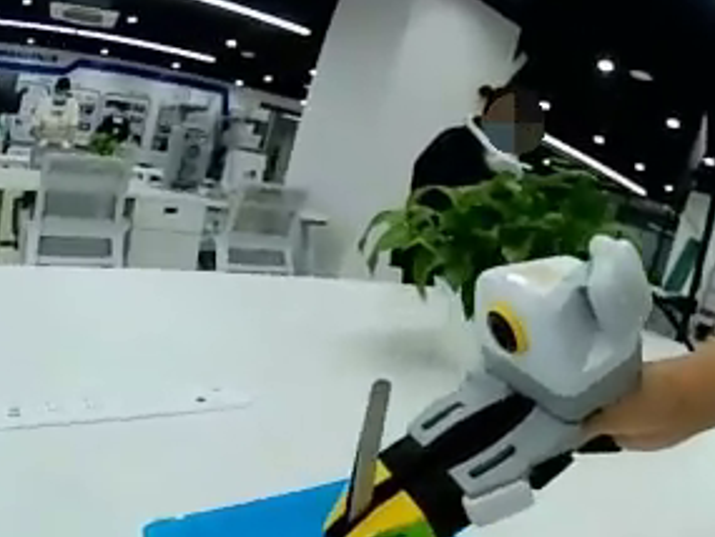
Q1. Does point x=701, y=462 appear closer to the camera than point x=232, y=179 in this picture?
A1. Yep.

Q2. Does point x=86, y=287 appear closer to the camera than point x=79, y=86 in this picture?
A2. Yep.

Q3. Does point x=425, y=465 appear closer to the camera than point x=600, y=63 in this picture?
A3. Yep.

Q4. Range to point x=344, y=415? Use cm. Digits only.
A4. 55.9

